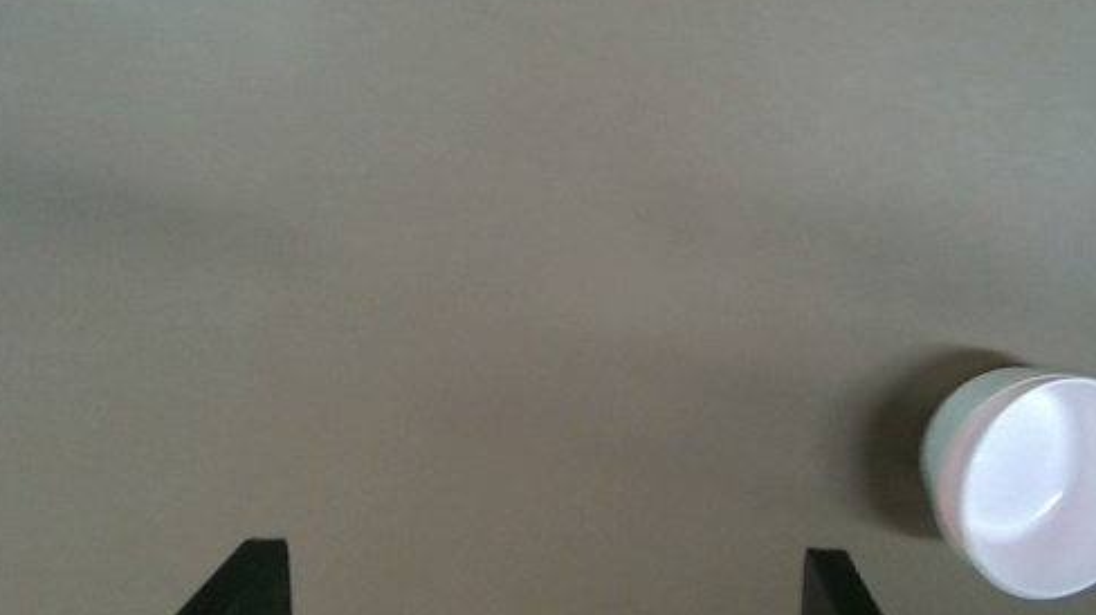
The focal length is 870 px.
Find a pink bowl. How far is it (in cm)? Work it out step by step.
Pixel: (1049, 481)
Opposite edges: (1042, 371), (1042, 600)
Span in pixels = 600 − 371 = 229 px
Physical span ≈ 12.0 cm
Distance = focal length × physical span ÷ span in pixels = 870 × 12.0 ÷ 229 = 45.6 cm
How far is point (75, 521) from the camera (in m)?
0.472
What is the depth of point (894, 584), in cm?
50.8
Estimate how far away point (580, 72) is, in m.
0.444
